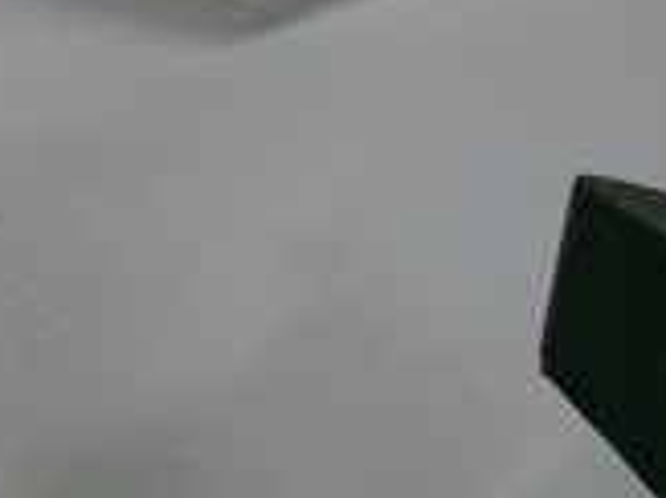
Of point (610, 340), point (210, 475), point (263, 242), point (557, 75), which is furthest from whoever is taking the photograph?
point (557, 75)

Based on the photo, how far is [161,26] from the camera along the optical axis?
198 mm

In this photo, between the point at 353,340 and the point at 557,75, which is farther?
the point at 557,75

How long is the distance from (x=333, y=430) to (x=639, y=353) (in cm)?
6.7

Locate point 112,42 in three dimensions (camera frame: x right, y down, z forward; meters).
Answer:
(-0.049, -0.046, 0.193)

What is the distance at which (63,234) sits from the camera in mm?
165

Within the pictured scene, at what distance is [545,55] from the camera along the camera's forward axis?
210 millimetres

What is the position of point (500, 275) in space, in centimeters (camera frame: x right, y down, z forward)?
(3.0, 0.5, 17.6)

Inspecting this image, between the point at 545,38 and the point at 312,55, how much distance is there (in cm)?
5.3

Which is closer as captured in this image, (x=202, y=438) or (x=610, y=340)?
(x=610, y=340)

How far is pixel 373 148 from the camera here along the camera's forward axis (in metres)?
0.188

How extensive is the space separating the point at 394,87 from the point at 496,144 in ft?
0.080

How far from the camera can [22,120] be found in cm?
17.8

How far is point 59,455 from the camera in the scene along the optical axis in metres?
0.143

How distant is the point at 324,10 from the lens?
8.17 inches

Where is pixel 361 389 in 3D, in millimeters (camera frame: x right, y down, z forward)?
(4, 24, 159)

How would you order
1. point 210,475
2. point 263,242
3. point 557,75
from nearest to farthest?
point 210,475, point 263,242, point 557,75

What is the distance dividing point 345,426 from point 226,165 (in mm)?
58

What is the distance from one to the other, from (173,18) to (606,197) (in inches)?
4.96

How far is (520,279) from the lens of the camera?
0.176m

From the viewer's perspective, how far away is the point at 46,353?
0.498 ft
